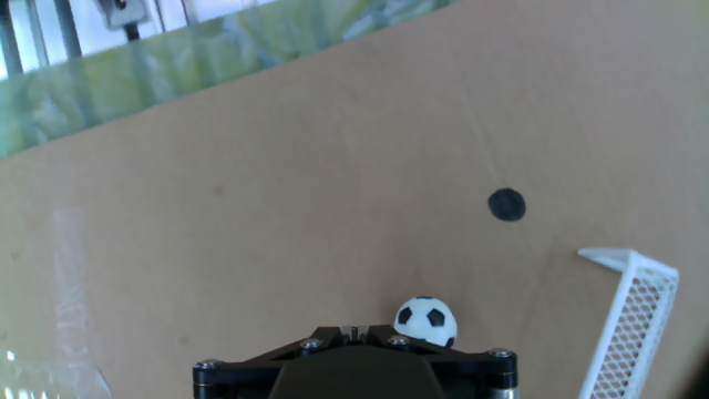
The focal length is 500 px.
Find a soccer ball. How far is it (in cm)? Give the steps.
Location: (424, 321)
Endpoints: (399, 310), (456, 327)
Size in pixels = √((456 − 399)² + (327 − 310)²) = 59 px
Real size ≈ 3.3 cm
Distance = focal length × real size / size in pixels = 500 × 3.3 / 59 = 28.0 cm
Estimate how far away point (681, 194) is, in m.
0.315
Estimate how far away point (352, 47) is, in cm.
32.5
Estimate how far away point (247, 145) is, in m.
0.319
